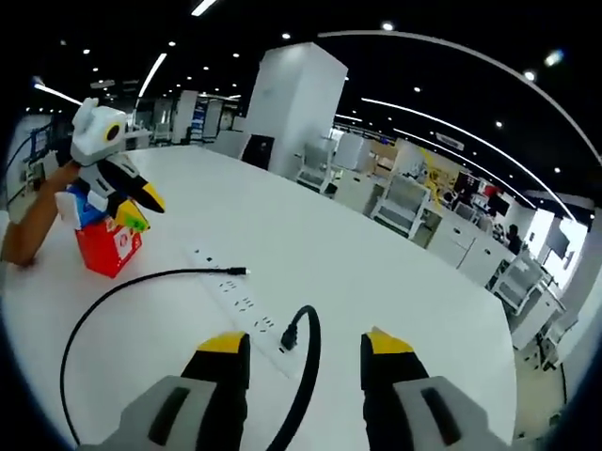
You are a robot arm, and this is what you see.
<question>Point [213, 106] vs point [334, 248]: is the first one nearer the camera? (Y/N)</question>
<answer>N</answer>
<question>Is point [384, 153] more than 3.6 feet from where the picture was taken? (Y/N)</question>
<answer>Y</answer>
<question>Distance of point [359, 190] from the lens? (Unit: feet) Number only.</question>
<answer>6.7</answer>
<question>Along the viewing direction, how far away is point [218, 318]? (Unit: feet) Number only.</question>
<answer>0.7</answer>
<question>Check whether the distance from the camera to point [323, 103] exceeds 5.1 feet. (Y/N)</question>
<answer>Y</answer>
<question>Distance between point [384, 153] and point [218, 318] please
(Unit: feet) Number only.</question>
<answer>9.2</answer>
<question>Range to point [290, 328]? (Unit: feet) Number only.</question>
<answer>0.7</answer>
